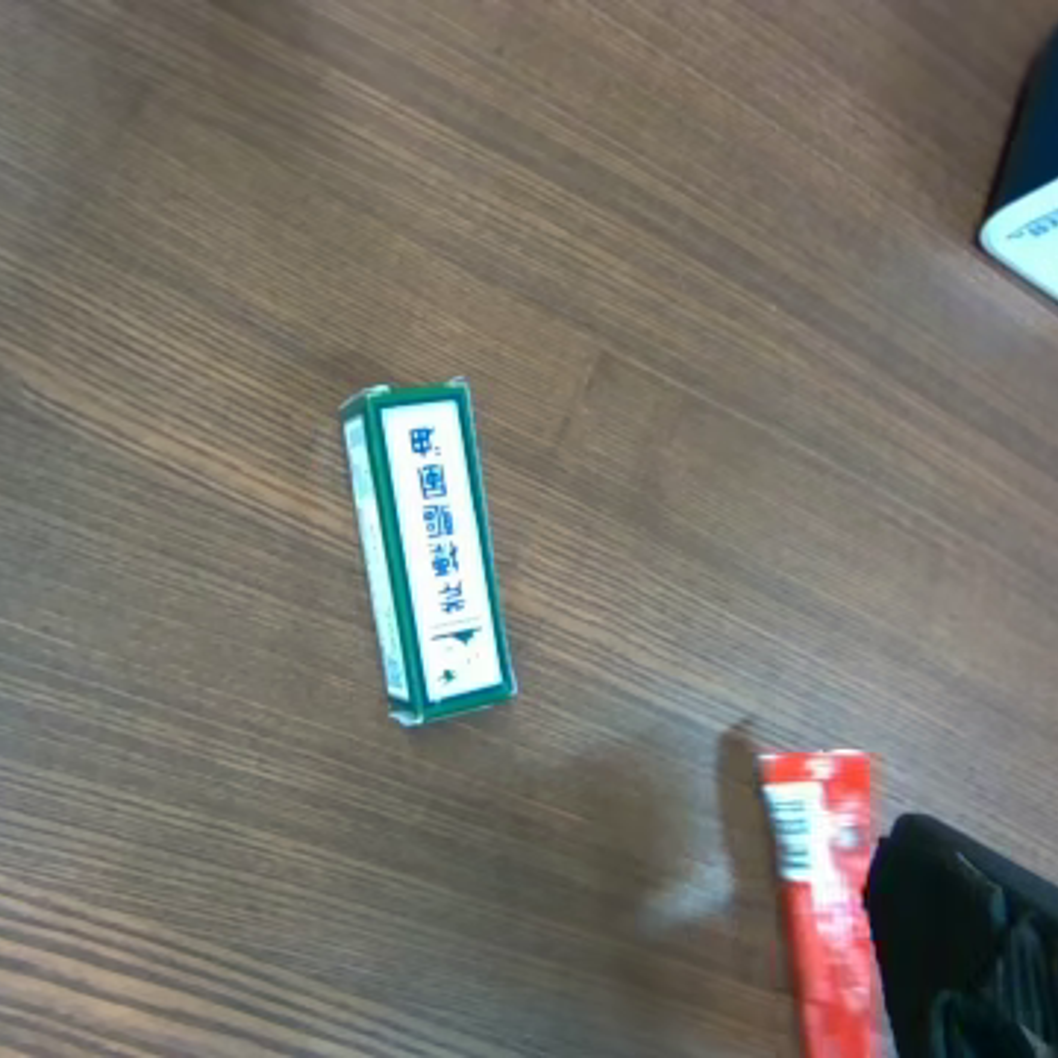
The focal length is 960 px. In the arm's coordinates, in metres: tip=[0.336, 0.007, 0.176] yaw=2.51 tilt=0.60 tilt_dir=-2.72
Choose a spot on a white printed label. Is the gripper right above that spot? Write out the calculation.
White printed label: pixel (436, 504)
Spot straight below the gripper: (185, 682)
Gap right in the image ≈ 0.066 m
Gap up in the image ≈ 0.052 m
Image right, in the arm's axes = (cos(yaw), sin(yaw)) = (cos(2.51), sin(2.51)) = (-0.807, 0.590)
Image up, in the arm's axes = (-sin(yaw), cos(yaw)) = (-0.590, -0.807)
Move = gap right × image right + gap up × image up = 0.066 × (-0.807, 0.590) + 0.052 × (-0.590, -0.807) = (-0.084, -0.003) m
Target = tip + move = (0.336, 0.007) + (-0.084, -0.003) = (0.252, 0.004) m
Distance to move = √((-0.084)² + (-0.003)²) = 0.084 m
Lined up (within 0.02 m)? 0.084 ≥ 0.02, so no
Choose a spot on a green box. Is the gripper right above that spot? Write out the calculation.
Green box: pixel (409, 436)
Spot straight below the gripper: (185, 682)
Gap right in the image ≈ 0.057 m
Gap up in the image ≈ 0.071 m
Image right, in the arm's axes = (cos(yaw), sin(yaw)) = (cos(2.51), sin(2.51)) = (-0.807, 0.590)
Image up, in the arm's axes = (-sin(yaw), cos(yaw)) = (-0.590, -0.807)
Move = gap right × image right + gap up × image up = 0.057 × (-0.807, 0.590) + 0.071 × (-0.590, -0.807) = (-0.088, -0.024) m
Target = tip + move = (0.336, 0.007) + (-0.088, -0.024) = (0.248, -0.017) m
Distance to move = √((-0.088)² + (-0.024)²) = 0.091 m
Lined up (within 0.02 m)? 0.091 ≥ 0.02, so no
